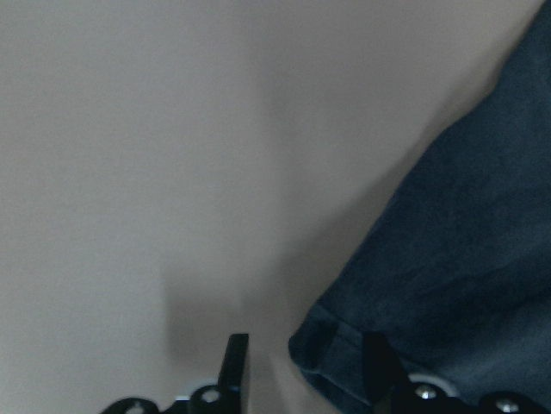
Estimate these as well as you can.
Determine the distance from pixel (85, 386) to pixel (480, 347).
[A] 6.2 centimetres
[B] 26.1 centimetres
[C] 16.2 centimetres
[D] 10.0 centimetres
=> C
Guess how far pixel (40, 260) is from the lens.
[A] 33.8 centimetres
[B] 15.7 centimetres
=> B
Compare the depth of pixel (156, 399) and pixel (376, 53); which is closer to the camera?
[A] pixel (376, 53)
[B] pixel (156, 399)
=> B
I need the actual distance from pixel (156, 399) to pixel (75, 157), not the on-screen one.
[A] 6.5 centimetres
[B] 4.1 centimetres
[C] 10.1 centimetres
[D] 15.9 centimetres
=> C
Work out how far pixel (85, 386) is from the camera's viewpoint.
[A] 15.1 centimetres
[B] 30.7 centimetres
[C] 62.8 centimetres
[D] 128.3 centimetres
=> A
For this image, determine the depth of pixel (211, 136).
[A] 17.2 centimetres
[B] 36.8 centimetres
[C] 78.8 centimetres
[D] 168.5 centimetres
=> A
